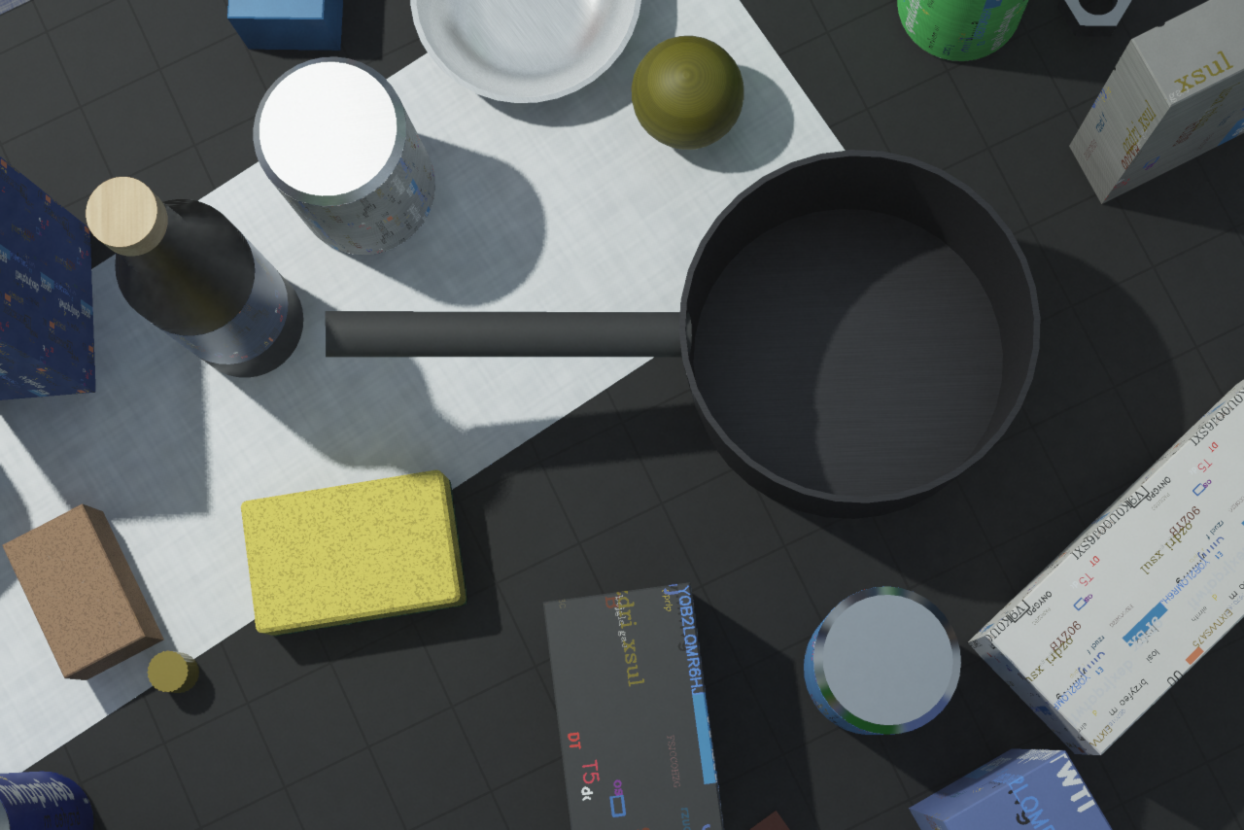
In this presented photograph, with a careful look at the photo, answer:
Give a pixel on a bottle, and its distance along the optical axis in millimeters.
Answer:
(197,278), 929 millimeters

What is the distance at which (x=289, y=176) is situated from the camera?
0.99 m

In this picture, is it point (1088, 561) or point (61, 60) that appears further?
point (61, 60)

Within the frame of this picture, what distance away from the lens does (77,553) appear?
104.1cm

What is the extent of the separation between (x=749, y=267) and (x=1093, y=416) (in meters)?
0.19

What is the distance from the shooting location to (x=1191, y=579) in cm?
97.6

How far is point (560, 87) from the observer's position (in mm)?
1086

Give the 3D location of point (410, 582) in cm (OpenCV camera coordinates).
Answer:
(-10.5, 8.3, 103.3)

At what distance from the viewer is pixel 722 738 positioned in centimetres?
104.9

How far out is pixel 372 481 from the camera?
41.08 inches

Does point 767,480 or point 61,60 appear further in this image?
point 61,60

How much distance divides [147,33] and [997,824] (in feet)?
2.01

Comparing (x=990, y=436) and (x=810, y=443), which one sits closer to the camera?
(x=990, y=436)

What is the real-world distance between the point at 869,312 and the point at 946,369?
49 mm

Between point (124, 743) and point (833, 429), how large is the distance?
1.302 feet

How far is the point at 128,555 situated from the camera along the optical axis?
1.08 metres

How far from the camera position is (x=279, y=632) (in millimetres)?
1046

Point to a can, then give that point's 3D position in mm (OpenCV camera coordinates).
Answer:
[345, 155], at (-132, -124, 991)

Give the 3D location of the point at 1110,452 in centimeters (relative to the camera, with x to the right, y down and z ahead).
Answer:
(24.9, 1.9, 106.1)
